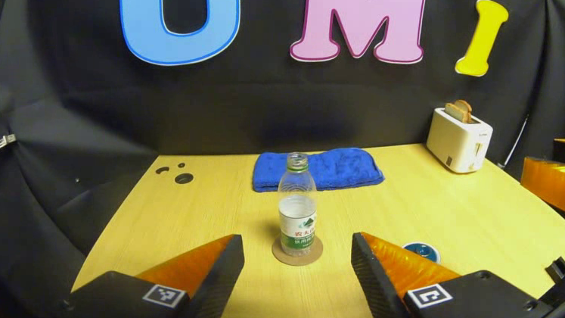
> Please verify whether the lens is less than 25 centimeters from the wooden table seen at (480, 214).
No
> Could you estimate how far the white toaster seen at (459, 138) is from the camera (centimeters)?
Approximately 58 centimeters
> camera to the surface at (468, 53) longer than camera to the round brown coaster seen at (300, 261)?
Yes
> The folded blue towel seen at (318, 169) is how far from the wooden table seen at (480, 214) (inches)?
Approximately 18 inches
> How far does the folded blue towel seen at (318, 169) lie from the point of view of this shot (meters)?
Approximately 0.65 meters
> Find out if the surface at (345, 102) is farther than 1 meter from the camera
No
